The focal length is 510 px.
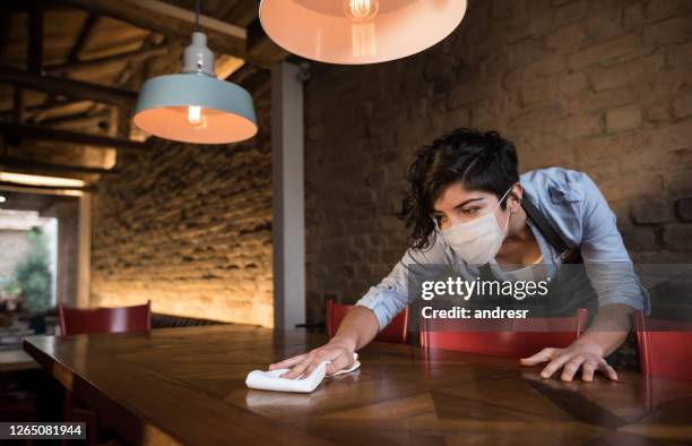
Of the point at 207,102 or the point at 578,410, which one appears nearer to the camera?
the point at 578,410

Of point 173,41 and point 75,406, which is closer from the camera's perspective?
point 75,406

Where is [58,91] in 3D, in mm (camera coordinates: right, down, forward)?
(-2918, -1336, 5137)

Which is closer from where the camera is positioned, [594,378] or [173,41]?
[594,378]

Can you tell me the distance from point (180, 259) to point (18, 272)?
21.0 ft

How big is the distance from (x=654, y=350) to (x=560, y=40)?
177 cm

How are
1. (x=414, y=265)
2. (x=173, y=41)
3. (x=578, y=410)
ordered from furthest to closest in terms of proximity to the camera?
(x=173, y=41) > (x=414, y=265) > (x=578, y=410)

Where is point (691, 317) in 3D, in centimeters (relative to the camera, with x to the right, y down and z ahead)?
(139, 38, 203)

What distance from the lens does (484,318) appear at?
2119 millimetres

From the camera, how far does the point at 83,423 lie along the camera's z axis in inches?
71.6

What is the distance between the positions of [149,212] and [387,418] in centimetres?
674

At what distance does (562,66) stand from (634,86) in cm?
37

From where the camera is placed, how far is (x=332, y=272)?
3.92 meters

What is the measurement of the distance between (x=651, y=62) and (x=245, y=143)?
345cm

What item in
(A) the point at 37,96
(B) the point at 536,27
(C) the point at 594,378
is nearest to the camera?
(C) the point at 594,378

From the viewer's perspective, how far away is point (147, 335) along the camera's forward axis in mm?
2258

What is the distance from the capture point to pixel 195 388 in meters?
1.08

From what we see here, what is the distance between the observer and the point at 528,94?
2674 mm

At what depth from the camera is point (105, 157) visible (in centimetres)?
926

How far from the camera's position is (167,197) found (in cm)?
645

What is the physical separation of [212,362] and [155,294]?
574 centimetres

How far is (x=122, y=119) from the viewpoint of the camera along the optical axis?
7098mm

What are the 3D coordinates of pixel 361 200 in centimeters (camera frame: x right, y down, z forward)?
(11, -16, 368)
